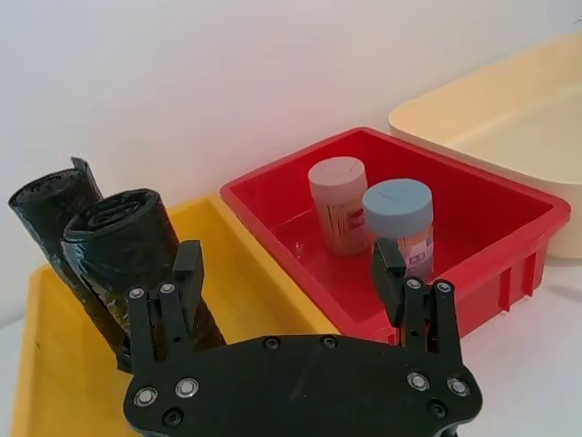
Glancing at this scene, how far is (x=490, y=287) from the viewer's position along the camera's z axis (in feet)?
0.92

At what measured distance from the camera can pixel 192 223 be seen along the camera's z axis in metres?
0.40

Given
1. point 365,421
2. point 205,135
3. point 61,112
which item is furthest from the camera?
point 205,135

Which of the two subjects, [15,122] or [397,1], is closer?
[15,122]

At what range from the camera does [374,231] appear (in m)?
0.31

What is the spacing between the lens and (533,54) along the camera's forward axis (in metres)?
0.54

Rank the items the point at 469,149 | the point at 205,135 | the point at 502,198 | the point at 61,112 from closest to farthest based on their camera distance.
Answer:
the point at 502,198 < the point at 61,112 < the point at 205,135 < the point at 469,149

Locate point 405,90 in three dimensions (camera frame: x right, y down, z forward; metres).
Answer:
(0.154, -0.172, 0.537)

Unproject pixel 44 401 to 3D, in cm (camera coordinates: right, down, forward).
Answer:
(-16.3, 12.1, 26.2)

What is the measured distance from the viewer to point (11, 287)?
407mm

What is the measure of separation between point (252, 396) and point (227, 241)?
0.28 metres

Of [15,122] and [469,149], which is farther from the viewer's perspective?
[469,149]

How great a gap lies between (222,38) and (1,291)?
0.34 m

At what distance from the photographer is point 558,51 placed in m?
0.56

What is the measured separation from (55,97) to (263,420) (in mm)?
373

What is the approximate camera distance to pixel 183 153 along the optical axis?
436mm

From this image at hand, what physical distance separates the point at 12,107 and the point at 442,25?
1.644 feet

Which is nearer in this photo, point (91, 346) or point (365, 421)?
point (365, 421)

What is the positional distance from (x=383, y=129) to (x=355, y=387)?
1.587ft

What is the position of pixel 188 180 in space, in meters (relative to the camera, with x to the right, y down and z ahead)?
(-0.116, -0.043, 0.450)

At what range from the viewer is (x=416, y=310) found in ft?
0.47

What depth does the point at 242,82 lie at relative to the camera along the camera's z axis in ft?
1.43

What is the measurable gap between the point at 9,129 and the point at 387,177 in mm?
370
